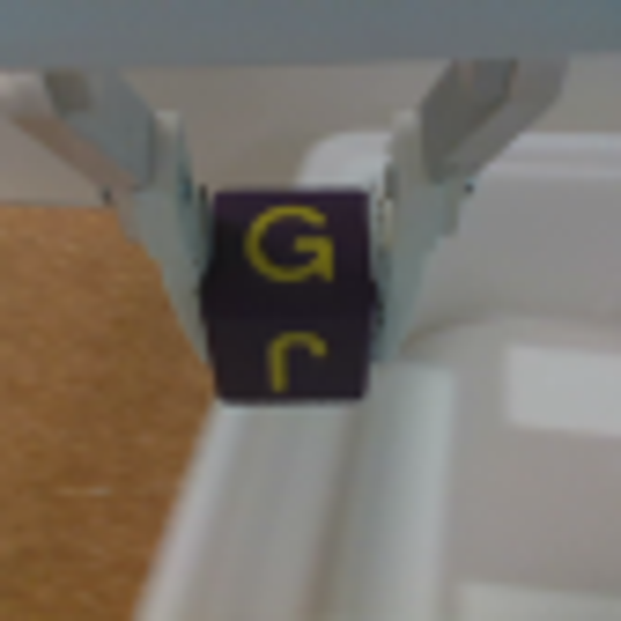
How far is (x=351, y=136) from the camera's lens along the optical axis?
370 millimetres

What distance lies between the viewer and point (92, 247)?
0.491 metres

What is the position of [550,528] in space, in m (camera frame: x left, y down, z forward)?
(-0.095, 0.089, 0.319)

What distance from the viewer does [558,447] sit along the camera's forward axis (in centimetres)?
34.4

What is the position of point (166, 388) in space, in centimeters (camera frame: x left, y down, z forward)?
(7.9, 4.0, 40.8)

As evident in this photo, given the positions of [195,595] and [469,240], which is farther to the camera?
[469,240]

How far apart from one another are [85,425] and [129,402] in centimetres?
2.4

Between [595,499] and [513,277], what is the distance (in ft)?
0.371

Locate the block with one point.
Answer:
(299, 299)

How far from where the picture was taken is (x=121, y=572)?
34.1 cm

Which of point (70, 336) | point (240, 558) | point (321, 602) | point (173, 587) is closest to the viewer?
point (173, 587)

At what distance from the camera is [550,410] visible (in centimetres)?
35.8

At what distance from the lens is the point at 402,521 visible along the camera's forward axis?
12.95 inches

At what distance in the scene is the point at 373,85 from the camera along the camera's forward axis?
45.1cm

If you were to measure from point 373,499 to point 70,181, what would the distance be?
306 millimetres

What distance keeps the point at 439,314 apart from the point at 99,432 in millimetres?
182

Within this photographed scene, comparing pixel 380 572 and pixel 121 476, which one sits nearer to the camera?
pixel 380 572

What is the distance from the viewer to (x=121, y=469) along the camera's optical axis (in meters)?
0.377
